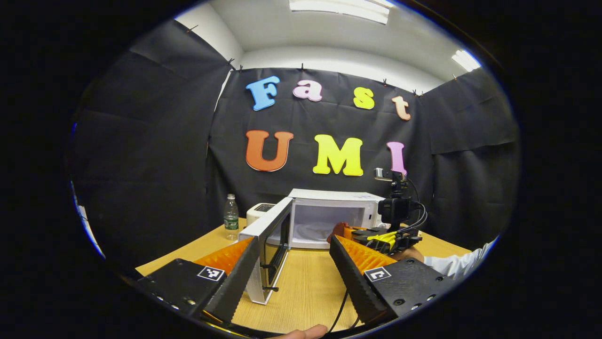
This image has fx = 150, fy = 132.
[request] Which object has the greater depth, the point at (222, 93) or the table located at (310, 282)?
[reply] I think the point at (222, 93).
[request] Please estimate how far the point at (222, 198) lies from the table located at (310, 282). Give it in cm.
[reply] It comes to 80.0 centimetres.
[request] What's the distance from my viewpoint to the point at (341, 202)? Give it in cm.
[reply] Looks like 48.6 centimetres.
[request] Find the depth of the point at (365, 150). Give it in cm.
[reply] About 97.6 centimetres.
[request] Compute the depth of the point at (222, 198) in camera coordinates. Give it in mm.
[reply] Estimated at 880 millimetres.
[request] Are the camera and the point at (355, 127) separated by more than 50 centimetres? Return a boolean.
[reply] True
